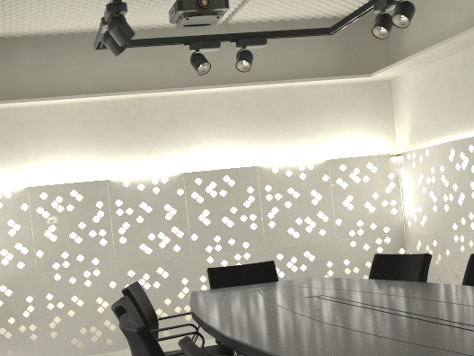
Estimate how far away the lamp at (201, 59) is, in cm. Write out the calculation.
Edges: (201, 41), (201, 75)
Real size ~ 19.9 cm
Size in pixels = 75 - 41 = 34 px
Focal length ~ 800 px
Distance = focal length * real size / size in pixels = 800 * 19.9 / 34 = 468.2 cm
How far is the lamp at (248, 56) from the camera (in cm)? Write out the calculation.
Edges: (247, 38), (247, 71)
Real size ~ 19.5 cm
Size in pixels = 71 - 38 = 33 px
Distance = focal length * real size / size in pixels = 800 * 19.5 / 33 = 472.7 cm
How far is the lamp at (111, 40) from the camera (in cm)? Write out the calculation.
Edges: (112, 19), (122, 52)
Real size ~ 17.0 cm
Size in pixels = sqrt((122 - 112)**2 + (52 - 19)**2) = 34 px
Distance = focal length * real size / size in pixels = 800 * 17.0 / 34 = 400.0 cm
